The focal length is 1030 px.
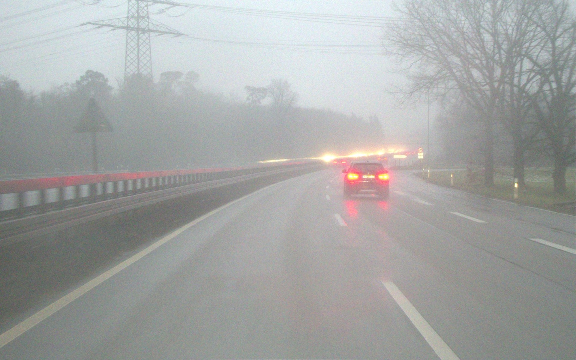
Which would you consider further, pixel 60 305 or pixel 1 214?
pixel 1 214

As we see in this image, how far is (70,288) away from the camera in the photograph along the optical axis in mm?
12051

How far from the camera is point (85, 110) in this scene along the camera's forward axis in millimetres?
22354

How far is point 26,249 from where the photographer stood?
56.8 ft

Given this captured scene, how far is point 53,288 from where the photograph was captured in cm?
1203

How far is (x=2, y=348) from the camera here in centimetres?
846

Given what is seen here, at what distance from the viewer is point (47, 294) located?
37.6ft

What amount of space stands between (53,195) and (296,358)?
9347 millimetres

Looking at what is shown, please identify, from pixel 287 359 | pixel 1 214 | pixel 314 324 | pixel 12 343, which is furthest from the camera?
pixel 1 214

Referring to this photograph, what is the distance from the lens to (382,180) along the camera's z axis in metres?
42.8

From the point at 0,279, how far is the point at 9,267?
1655mm

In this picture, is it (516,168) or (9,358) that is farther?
(516,168)

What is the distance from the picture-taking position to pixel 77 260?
14.9m

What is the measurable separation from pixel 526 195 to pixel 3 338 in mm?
40962

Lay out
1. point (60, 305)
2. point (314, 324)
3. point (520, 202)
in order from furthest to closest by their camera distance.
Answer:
point (520, 202) → point (60, 305) → point (314, 324)

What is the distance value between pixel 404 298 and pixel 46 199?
23.3ft

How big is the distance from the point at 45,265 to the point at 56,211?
2715 mm

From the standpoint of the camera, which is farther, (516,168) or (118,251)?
(516,168)

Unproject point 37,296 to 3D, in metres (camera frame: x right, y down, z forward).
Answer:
(-2.68, 1.29, 11.09)

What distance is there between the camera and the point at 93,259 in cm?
1538

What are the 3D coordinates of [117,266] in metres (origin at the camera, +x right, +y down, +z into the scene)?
(-2.49, 1.33, 15.17)

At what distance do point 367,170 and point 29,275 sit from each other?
30498mm

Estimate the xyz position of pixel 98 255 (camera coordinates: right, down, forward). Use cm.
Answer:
(-300, 125, 1643)
